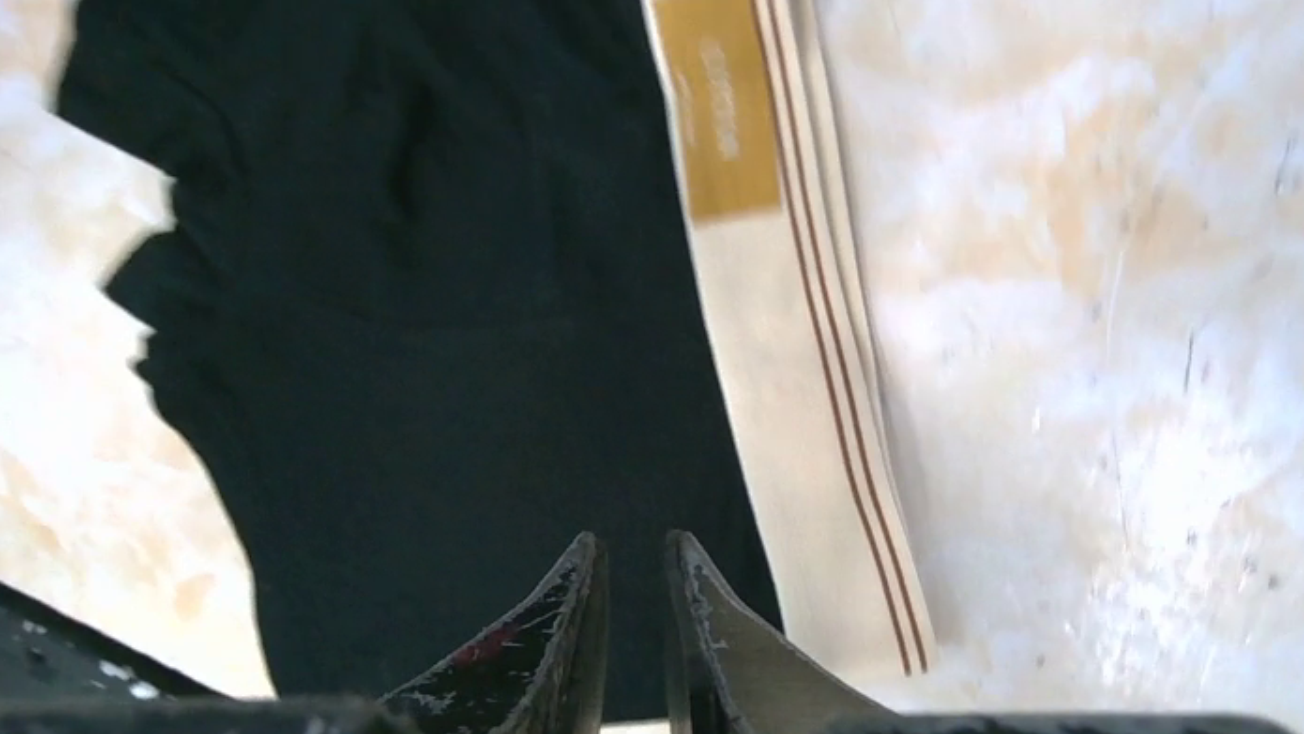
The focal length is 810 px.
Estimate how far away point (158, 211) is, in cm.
27.6
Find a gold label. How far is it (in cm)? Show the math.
Location: (713, 61)
Endpoints: (672, 108), (768, 91)
Apparent span = √((768 − 672)² + (108 − 91)²) = 97 px
Real span ≈ 2.4 cm
Distance = focal length × real span / apparent span = 810 × 2.4 / 97 = 20.0 cm
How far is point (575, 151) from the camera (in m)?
0.215
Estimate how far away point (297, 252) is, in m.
0.252
